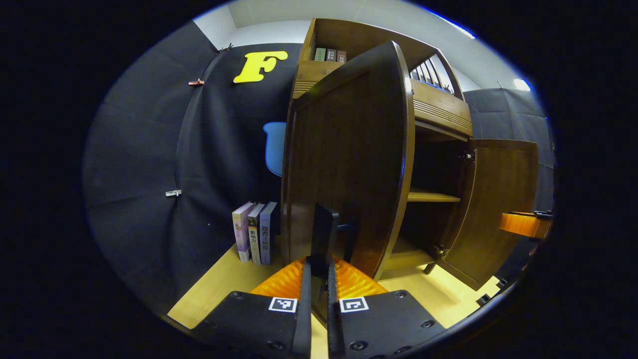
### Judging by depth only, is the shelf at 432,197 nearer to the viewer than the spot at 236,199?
yes

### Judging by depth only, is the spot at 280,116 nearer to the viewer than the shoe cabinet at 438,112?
no

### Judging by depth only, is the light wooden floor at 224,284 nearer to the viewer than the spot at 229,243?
yes

